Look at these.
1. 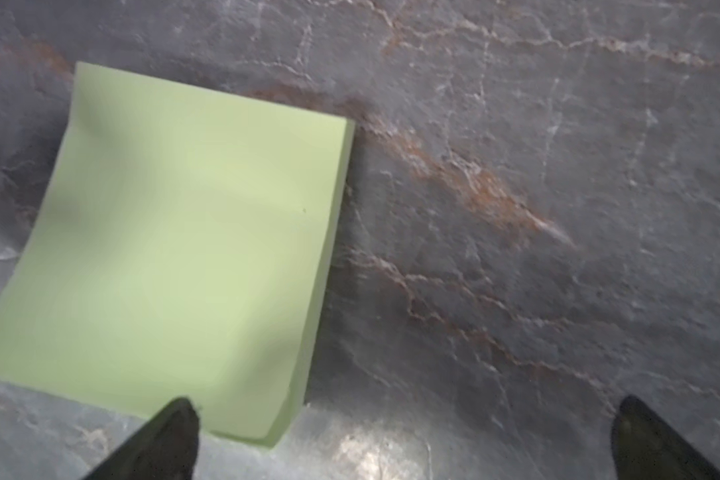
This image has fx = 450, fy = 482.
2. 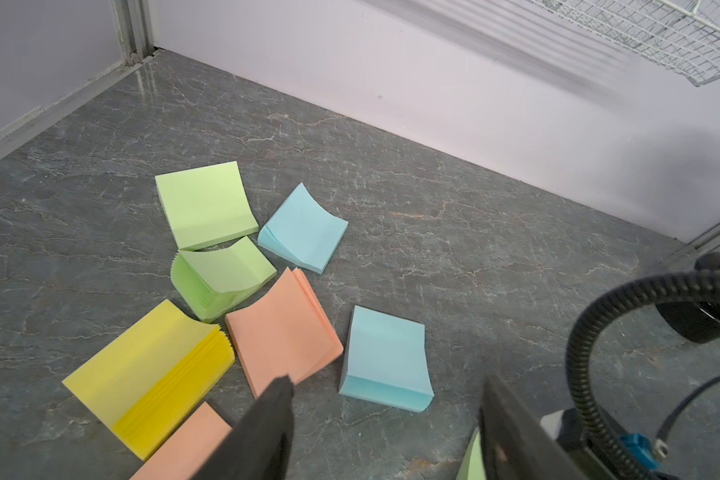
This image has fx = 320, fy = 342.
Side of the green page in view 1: left.
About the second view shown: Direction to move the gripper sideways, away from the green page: right.
